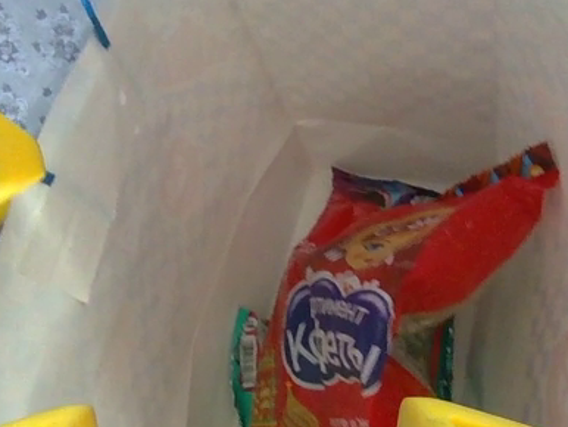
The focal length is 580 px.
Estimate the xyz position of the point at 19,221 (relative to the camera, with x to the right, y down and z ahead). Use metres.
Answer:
(-0.109, 0.003, 0.228)

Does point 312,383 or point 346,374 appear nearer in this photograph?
point 346,374

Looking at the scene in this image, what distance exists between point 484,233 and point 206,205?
0.18m

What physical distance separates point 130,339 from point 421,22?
0.23 metres

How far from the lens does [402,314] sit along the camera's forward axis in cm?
28.1

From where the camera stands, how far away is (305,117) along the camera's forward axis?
1.434 ft

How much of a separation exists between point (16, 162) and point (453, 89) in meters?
0.26

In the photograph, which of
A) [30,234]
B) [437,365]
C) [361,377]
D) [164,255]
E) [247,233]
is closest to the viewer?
[30,234]

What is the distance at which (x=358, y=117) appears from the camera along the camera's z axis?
0.42m

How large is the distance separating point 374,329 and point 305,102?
208mm

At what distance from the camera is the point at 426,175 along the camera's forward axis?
45.7 centimetres

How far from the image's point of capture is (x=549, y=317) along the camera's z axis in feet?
0.93

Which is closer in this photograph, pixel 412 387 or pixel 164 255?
pixel 412 387

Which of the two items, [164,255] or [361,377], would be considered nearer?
[361,377]

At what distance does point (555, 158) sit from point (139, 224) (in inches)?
8.41

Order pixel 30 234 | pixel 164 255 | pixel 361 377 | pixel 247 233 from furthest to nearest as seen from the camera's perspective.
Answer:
pixel 247 233 → pixel 164 255 → pixel 361 377 → pixel 30 234

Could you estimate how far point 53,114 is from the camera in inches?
9.95

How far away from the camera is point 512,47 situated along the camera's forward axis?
0.930ft

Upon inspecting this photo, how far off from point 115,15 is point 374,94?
179mm

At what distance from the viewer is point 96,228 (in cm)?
27.4

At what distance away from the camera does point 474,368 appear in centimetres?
40.4

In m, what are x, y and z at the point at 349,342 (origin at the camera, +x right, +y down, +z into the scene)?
(0.030, 0.059, 0.267)

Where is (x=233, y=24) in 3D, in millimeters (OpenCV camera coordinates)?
(-31, -115, 349)
